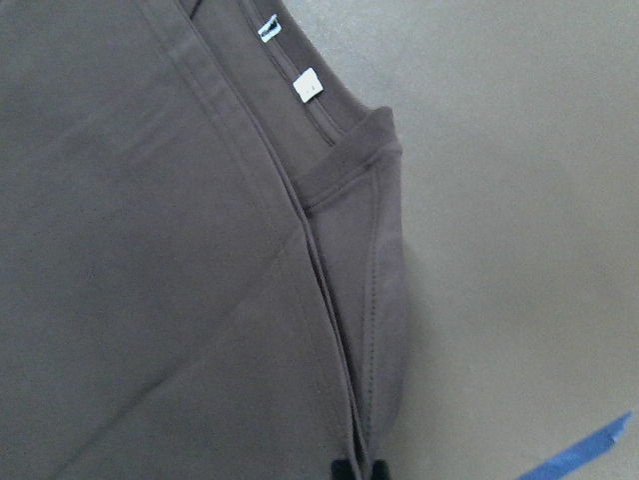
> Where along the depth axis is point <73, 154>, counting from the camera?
About 27.0 centimeters from the camera.
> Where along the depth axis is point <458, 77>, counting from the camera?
About 25.7 centimeters from the camera.
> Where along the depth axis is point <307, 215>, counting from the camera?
About 23.3 centimeters from the camera.
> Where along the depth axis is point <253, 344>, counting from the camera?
About 23.0 centimeters from the camera.
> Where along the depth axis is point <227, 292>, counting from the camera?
About 24.3 centimeters from the camera.
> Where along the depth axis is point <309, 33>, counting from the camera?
About 27.1 centimeters from the camera.
